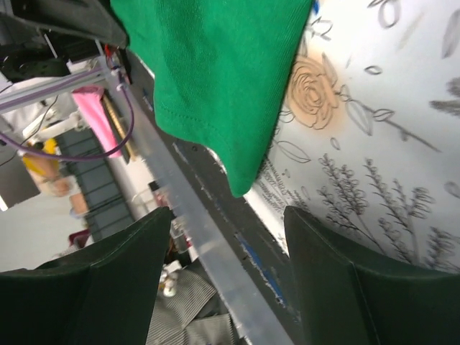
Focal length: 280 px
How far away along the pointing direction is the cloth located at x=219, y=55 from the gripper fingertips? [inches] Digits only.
1.8
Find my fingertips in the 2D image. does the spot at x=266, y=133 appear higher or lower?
higher
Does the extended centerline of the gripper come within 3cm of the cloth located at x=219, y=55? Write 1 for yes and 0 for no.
0
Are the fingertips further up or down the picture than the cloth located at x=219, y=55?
down
